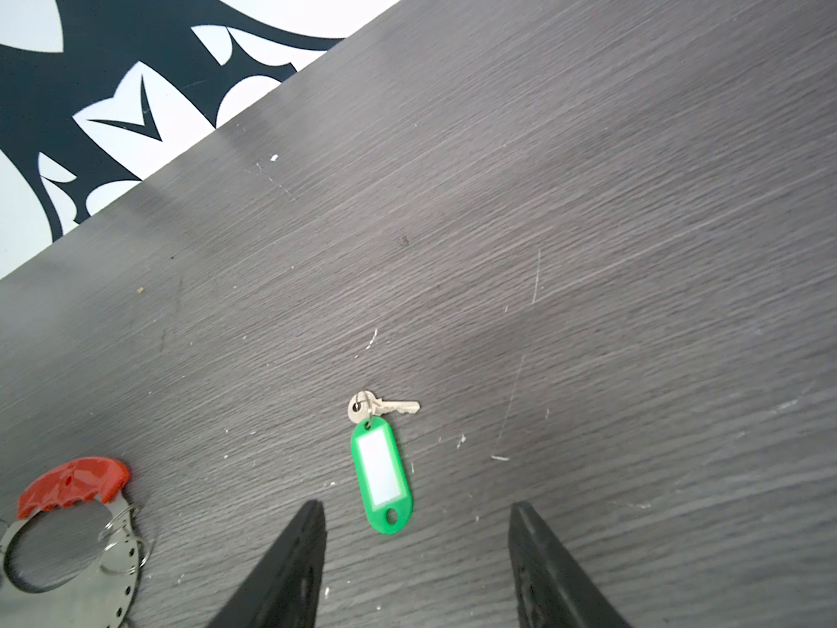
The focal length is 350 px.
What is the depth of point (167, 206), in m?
0.37
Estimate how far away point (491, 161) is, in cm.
21.2
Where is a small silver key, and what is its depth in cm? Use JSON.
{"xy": [367, 406], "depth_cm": 17.9}
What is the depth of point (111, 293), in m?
0.34
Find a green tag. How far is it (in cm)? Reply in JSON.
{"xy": [374, 448], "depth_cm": 16.6}
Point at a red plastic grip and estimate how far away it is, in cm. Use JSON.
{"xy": [85, 478], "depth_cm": 23.7}
